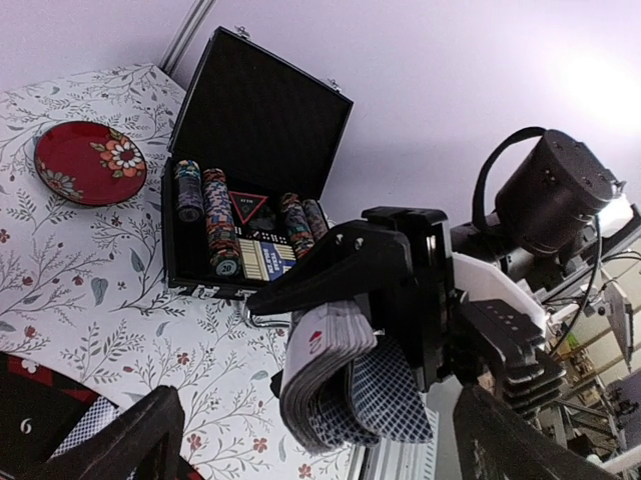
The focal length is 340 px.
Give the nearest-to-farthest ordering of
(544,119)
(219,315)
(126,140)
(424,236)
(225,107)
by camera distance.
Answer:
(424,236), (219,315), (126,140), (225,107), (544,119)

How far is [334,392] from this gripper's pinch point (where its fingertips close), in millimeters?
26

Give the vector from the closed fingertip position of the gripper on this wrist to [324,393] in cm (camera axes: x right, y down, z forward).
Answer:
(0.2, 0.6, 2.2)

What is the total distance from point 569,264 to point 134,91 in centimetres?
68.5

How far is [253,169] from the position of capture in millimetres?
539

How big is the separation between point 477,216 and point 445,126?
0.47 metres

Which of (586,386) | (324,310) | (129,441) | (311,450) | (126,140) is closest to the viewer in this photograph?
(129,441)

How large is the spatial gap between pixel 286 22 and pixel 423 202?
0.46 metres

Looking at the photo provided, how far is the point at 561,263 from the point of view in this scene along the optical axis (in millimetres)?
217

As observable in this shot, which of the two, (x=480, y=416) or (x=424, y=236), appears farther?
(x=424, y=236)

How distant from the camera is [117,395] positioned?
0.25 m

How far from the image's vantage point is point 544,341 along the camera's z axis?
96 millimetres

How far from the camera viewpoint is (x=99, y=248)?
1.073ft

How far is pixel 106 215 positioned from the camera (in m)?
0.36

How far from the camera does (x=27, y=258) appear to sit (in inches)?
10.18

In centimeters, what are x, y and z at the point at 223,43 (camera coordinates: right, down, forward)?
(-13.9, -28.4, 43.7)

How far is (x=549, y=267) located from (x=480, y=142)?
448 mm

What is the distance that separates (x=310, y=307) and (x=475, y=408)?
90 millimetres

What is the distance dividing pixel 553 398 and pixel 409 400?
0.207ft

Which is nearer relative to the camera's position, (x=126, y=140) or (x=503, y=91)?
(x=126, y=140)

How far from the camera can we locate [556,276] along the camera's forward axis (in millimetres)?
218

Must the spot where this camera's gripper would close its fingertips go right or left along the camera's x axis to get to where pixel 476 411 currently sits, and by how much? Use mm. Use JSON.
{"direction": "right", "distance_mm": 41}

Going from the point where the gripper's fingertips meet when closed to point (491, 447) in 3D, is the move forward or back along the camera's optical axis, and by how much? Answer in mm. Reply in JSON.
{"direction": "back", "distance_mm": 28}

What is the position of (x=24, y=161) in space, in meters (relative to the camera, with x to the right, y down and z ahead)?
(-0.361, -0.092, 0.306)

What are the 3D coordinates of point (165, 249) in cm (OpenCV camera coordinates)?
(-17.9, 1.6, 37.5)

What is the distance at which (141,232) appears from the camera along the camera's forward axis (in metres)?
0.38

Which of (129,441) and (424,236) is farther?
(424,236)
